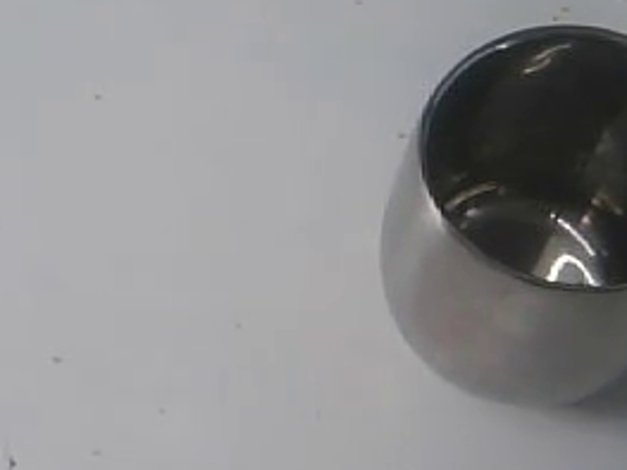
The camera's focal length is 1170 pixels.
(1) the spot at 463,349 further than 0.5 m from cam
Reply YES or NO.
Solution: NO.
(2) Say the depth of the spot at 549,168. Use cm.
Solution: About 30.9 cm.
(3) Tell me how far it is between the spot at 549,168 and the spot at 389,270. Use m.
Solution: About 0.050 m.
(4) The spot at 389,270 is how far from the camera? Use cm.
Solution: About 29.8 cm.
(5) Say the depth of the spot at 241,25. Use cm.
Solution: About 36.9 cm.
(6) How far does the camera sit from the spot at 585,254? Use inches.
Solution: About 12.6 in.
